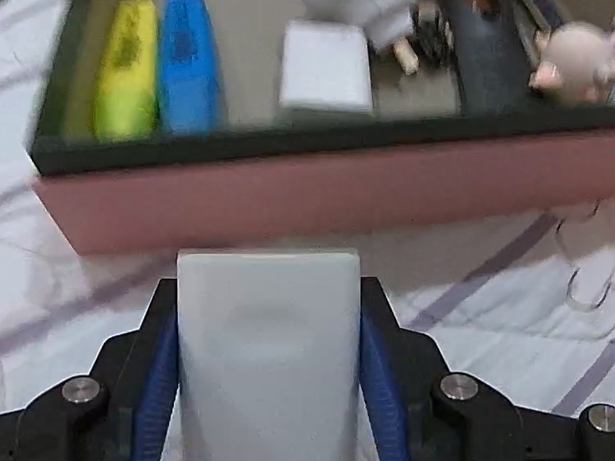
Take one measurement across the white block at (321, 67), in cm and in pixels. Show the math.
Real span ≈ 3.6 cm
Edge pixels: (282, 65), (369, 70)
Apparent span = sqrt((369 - 282)^2 + (70 - 65)^2) = 87 px
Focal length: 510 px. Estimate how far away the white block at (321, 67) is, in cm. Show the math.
Distance from the camera = focal length * real span / apparent span = 510 * 3.6 / 87 = 21.1 cm
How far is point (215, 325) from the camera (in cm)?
10.3
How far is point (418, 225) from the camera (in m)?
0.18
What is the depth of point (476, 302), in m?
0.16
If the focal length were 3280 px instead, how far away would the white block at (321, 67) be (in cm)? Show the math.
Distance from the camera = focal length * real span / apparent span = 3280 * 3.6 / 87 = 135.7 cm
